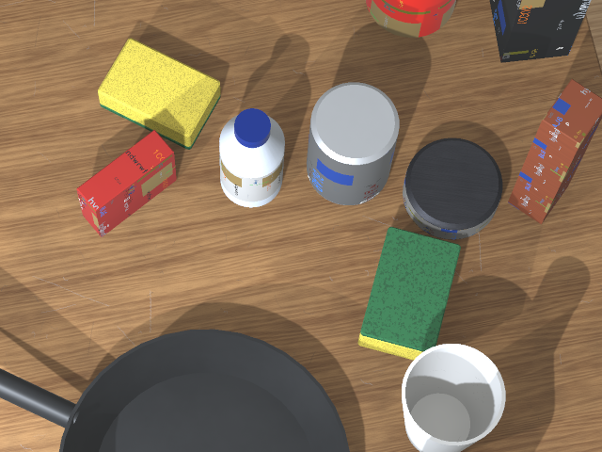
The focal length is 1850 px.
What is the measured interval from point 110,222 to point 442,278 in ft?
0.951

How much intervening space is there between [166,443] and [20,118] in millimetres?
324

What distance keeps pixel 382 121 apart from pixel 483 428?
26.6cm

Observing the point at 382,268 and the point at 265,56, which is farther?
the point at 265,56

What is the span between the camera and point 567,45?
5.458 ft

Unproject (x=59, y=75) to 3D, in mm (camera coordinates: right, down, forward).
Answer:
(-217, -135, 1664)

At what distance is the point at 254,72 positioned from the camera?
167.1cm

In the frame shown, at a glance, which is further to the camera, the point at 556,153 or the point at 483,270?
the point at 483,270

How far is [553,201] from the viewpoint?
158.5cm

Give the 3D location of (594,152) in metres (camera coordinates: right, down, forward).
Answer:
(0.262, -0.066, 1.657)

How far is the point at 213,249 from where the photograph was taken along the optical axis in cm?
161.6

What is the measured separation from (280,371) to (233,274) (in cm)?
10.6

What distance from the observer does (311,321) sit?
159.8cm

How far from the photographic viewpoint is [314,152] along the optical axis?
1.560m

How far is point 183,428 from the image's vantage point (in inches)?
61.44

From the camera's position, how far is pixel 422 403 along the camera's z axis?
5.165 feet

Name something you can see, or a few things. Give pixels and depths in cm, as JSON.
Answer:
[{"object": "box", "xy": [557, 151], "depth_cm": 148.5}, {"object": "can", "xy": [352, 143], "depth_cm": 153.4}]
